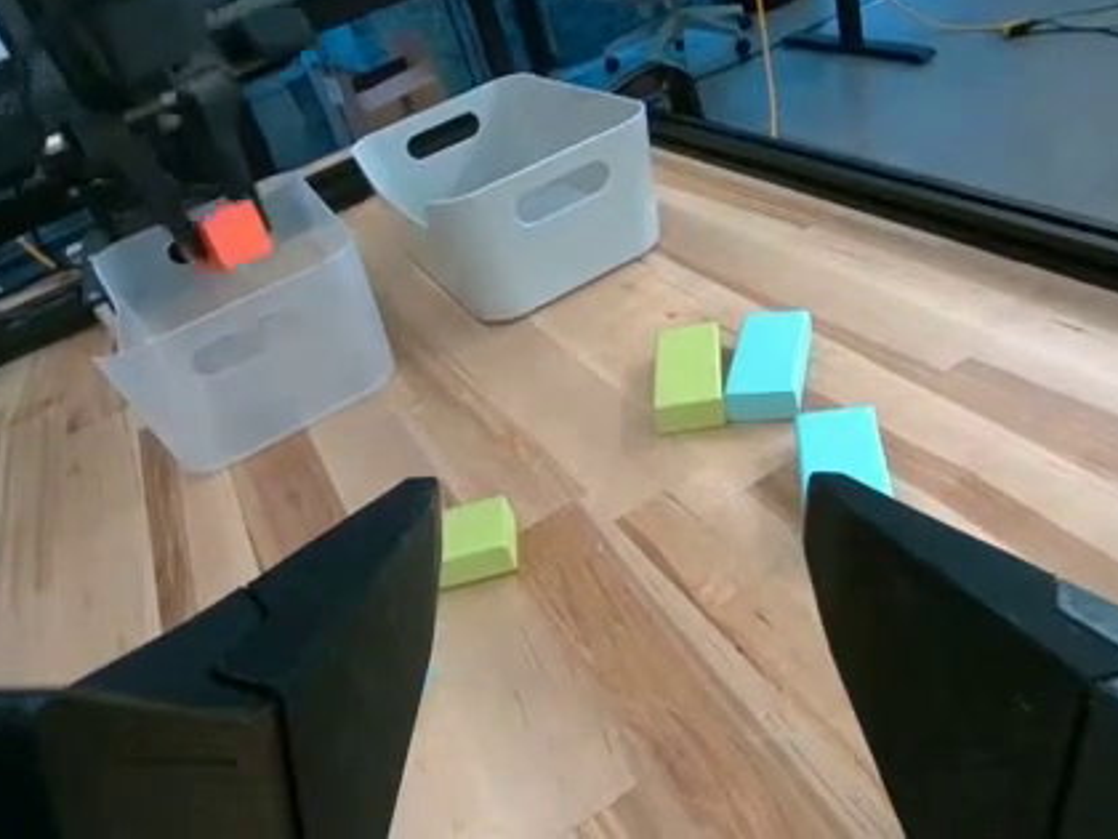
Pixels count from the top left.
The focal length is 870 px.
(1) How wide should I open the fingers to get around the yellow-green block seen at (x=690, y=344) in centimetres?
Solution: 2.9 cm
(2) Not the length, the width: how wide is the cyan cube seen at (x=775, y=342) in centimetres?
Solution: 3.2 cm
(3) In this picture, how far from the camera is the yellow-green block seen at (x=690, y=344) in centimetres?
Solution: 39.9 cm
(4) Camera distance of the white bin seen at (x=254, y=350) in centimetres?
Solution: 42.9 cm
